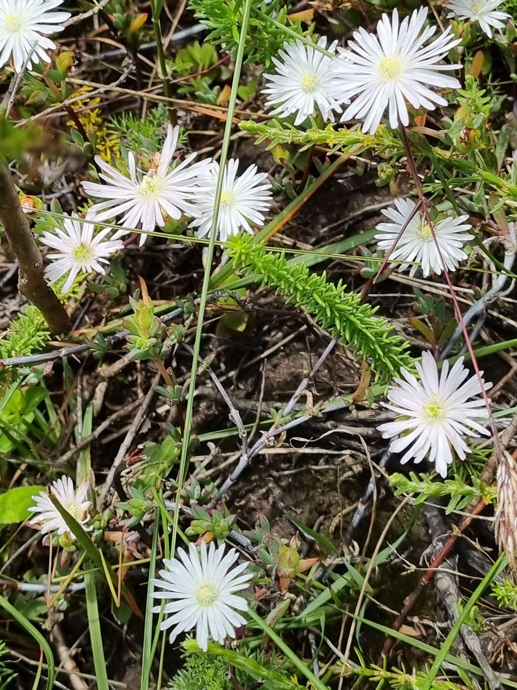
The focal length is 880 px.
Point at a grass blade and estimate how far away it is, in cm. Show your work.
Location: (93, 552)
Edge pixels: (49, 495), (142, 617)
Span in pixels = sqrt((142 - 49)^2 + (617 - 495)^2) = 153 px
Actual span: about 4.6 cm
Depth = focal length * actual span / span in pixels = 880 * 4.6 / 153 = 26.5 cm
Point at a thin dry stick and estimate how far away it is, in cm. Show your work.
Location: (451, 288)
Edge pixels: (398, 123), (500, 457)
Span in pixels = sqrt((500 - 398)^2 + (457 - 123)^2) = 349 px
Actual span: about 9.9 cm
Depth = focal length * actual span / span in pixels = 880 * 9.9 / 349 = 25.0 cm
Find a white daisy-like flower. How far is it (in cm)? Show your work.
Location: (393, 69)
Edge pixels: (339, 101), (451, 35)
Span in pixels = sqrt((451 - 339)^2 + (101 - 35)^2) = 130 px
Actual span: about 3.8 cm
Depth = focal length * actual span / span in pixels = 880 * 3.8 / 130 = 25.7 cm
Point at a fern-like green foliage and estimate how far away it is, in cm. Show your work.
Location: (326, 306)
Edge pixels: (232, 237), (411, 366)
Span in pixels = sqrt((411 - 232)^2 + (366 - 237)^2) = 221 px
Actual span: about 6.3 cm
Depth = focal length * actual span / span in pixels = 880 * 6.3 / 221 = 25.1 cm
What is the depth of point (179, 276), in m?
0.318
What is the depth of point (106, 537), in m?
0.282
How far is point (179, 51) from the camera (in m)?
0.340
